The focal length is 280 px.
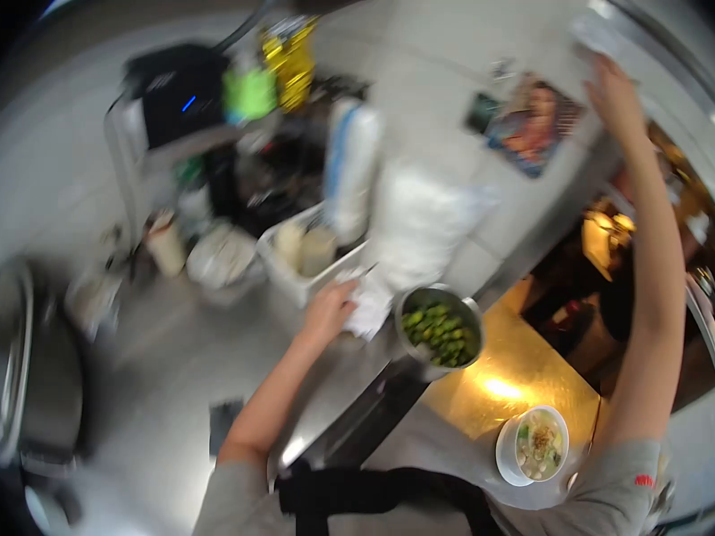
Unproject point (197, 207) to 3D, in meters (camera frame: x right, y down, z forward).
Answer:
(-0.437, -0.167, 0.646)

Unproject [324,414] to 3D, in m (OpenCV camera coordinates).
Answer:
(-0.069, 0.289, 0.487)

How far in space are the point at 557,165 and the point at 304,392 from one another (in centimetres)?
64.6

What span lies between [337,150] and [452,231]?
26.9 centimetres

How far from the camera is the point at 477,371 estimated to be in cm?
60.8

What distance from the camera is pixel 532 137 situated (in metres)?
0.36

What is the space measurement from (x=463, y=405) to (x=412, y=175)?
0.49m

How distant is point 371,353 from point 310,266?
10.23 inches

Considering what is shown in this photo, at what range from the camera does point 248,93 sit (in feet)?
1.12

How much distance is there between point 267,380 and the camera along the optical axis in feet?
1.16

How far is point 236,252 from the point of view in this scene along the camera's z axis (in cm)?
60.5

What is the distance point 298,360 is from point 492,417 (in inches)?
18.30

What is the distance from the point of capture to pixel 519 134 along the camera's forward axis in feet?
1.23

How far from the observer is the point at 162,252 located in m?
0.55

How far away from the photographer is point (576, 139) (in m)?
0.31

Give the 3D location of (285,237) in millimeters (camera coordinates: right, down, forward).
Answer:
(-147, -64, 549)

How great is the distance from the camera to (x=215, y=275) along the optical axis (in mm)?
553
